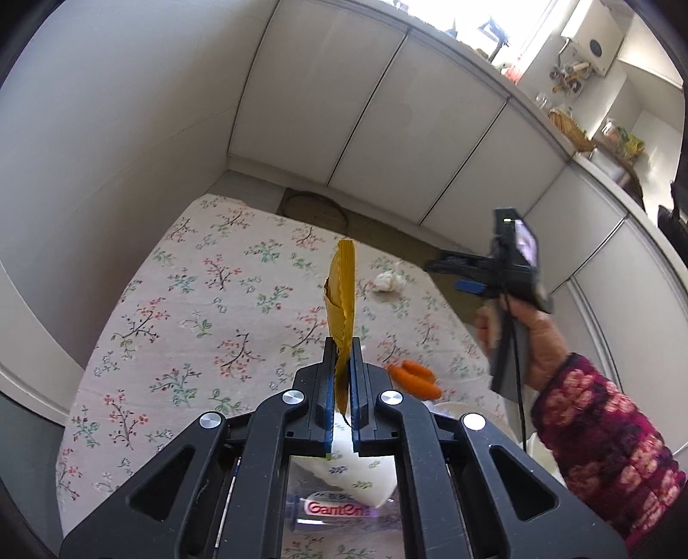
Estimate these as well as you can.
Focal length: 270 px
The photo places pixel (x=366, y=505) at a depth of 6.5 inches.
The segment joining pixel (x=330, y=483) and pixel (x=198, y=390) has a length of 6.2 inches.
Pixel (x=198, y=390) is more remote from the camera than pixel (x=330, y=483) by 2.6 inches.
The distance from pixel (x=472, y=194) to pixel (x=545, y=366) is 34.5 inches.
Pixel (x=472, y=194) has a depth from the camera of 35.8 inches.
